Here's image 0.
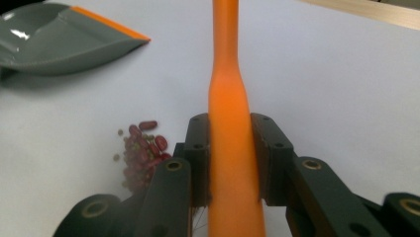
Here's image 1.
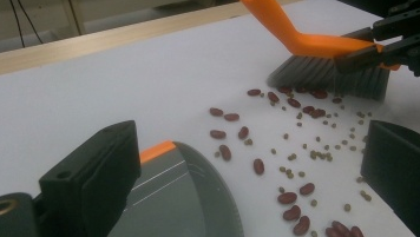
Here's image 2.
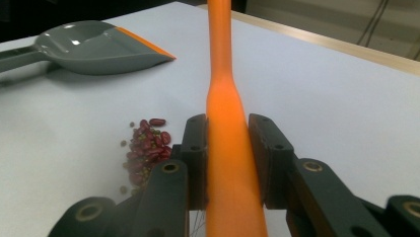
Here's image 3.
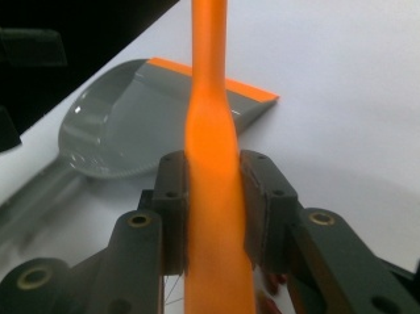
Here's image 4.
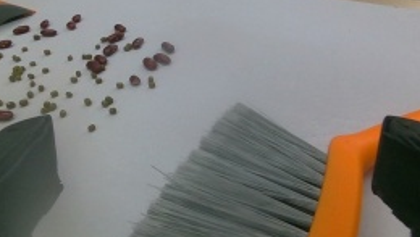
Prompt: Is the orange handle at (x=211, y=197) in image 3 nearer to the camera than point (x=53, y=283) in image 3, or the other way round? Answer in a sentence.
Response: Of point (x=53, y=283) in image 3 and the orange handle at (x=211, y=197) in image 3, the lower depth value goes to point (x=53, y=283) in image 3.

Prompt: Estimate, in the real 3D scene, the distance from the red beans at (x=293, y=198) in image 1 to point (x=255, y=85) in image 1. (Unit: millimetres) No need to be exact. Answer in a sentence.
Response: The Euclidean distance from the red beans at (x=293, y=198) in image 1 to point (x=255, y=85) in image 1 measures 153 millimeters.

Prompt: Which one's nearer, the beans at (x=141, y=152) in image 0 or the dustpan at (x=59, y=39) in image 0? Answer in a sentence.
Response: Checking the beans at (x=141, y=152) in image 0 against the dustpan at (x=59, y=39) in image 0, the one with less depth is the beans.

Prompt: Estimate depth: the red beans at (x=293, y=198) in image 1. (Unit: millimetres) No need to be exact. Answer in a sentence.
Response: The distance between the lens and the red beans at (x=293, y=198) in image 1 is 197 millimeters.

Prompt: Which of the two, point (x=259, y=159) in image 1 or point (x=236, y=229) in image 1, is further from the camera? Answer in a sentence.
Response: In terms of distance to the camera, between point (x=259, y=159) in image 1 and point (x=236, y=229) in image 1 the larger belongs to point (x=259, y=159) in image 1.

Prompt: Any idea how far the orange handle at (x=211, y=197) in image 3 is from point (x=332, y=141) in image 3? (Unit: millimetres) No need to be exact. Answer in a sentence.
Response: Measured in 3D, the distance from the orange handle at (x=211, y=197) in image 3 to point (x=332, y=141) in image 3 is 130 millimeters.

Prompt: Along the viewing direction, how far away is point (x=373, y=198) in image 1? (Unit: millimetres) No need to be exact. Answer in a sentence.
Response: From where the picture was taken, point (x=373, y=198) in image 1 is about 204 millimeters away.

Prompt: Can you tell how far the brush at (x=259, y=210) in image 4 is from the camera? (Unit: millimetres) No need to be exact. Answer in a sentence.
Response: The camera depth at the brush at (x=259, y=210) in image 4 is 149 millimeters.

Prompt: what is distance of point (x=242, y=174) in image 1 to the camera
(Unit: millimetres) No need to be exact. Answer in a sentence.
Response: Along the camera's viewing axis, point (x=242, y=174) in image 1 is 216 millimeters out.

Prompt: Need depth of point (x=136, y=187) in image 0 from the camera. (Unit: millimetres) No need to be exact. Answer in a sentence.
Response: Measured from the camera, point (x=136, y=187) in image 0 is 159 millimeters away.

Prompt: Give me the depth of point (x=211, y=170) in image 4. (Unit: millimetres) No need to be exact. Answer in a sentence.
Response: Along the camera's viewing axis, point (x=211, y=170) in image 4 is 180 millimeters out.

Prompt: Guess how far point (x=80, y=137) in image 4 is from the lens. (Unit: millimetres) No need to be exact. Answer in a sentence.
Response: Looking through the camera, point (x=80, y=137) in image 4 is about 201 millimeters away.

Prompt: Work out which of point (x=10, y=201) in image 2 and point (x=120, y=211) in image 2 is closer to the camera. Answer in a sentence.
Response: Of the two, point (x=10, y=201) in image 2 and point (x=120, y=211) in image 2, the one nearest the camera is point (x=120, y=211) in image 2.

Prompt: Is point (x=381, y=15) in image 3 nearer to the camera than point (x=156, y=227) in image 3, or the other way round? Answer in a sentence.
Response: Of point (x=156, y=227) in image 3 and point (x=381, y=15) in image 3, nearest the camera position is point (x=156, y=227) in image 3.

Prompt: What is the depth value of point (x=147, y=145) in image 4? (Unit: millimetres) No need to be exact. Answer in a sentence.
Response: Point (x=147, y=145) in image 4 has a depth from the camera of 196 millimeters.

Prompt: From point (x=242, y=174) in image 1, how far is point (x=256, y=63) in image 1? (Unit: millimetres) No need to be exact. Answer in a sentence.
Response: In the real scene, point (x=242, y=174) in image 1 and point (x=256, y=63) in image 1 are separated by 185 millimeters, point to point.

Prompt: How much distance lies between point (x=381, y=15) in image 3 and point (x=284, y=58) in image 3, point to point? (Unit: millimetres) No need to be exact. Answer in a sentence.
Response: The Euclidean distance from point (x=381, y=15) in image 3 to point (x=284, y=58) in image 3 measures 81 millimeters.

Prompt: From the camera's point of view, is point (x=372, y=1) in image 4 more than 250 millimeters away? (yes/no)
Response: Yes.

